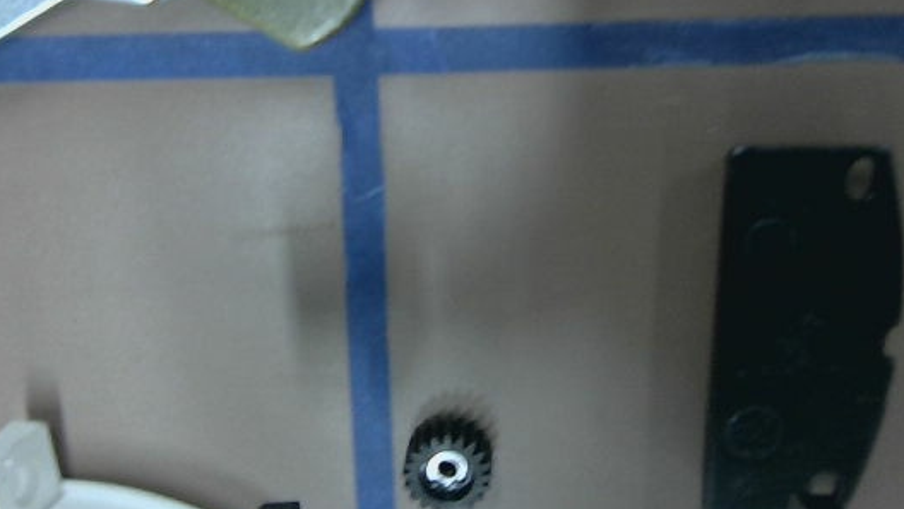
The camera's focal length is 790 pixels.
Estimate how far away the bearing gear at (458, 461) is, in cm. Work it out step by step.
Actual span ~ 2.1 cm
Edge pixels: (404, 461), (490, 461)
Span in pixels = 490 - 404 = 86 px
Distance from the camera = focal length * actual span / span in pixels = 790 * 2.1 / 86 = 19.3 cm
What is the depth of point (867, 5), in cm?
17.3
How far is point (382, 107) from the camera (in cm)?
18.0
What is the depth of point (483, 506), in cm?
20.6
